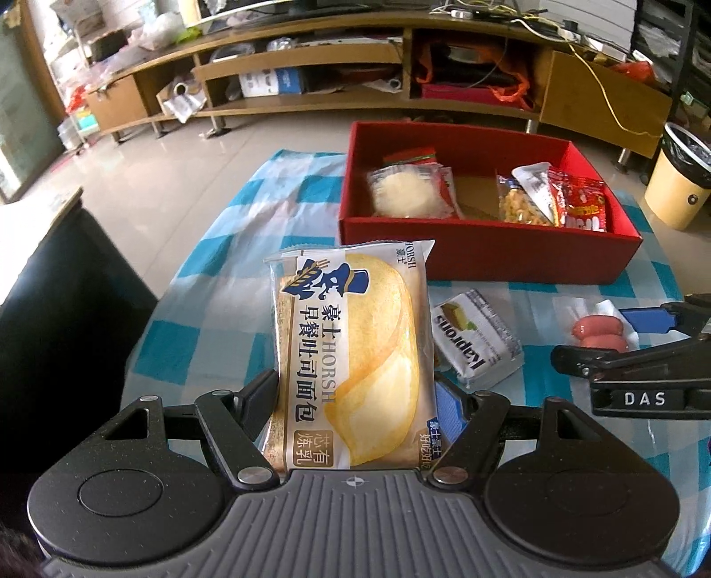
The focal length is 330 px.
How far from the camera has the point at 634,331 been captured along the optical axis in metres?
0.177

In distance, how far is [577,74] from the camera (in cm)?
57.8

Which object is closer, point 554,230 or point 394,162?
point 554,230

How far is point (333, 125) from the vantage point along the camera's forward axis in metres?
1.000

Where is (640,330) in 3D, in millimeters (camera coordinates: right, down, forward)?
(207, 21, 174)

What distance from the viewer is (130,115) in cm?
105.6

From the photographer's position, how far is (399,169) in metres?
0.279

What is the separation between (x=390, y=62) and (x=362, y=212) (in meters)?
0.706

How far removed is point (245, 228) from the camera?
33.8cm

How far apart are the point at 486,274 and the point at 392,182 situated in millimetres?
116

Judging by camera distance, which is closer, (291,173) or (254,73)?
(291,173)

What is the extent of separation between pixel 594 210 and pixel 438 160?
192 mm

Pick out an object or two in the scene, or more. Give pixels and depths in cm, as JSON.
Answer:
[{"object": "tabletop", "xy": [249, 275], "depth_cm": 30.5}, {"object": "red box", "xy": [480, 255], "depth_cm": 25.8}]

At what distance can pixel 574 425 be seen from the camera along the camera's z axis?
0.075 m

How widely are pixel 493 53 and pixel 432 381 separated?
0.999 m

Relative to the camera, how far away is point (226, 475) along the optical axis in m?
0.060

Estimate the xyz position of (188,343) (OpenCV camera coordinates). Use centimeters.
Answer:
(-14.8, 3.7, 26.6)

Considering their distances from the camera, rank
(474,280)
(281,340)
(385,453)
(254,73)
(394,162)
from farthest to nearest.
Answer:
(254,73)
(394,162)
(474,280)
(281,340)
(385,453)
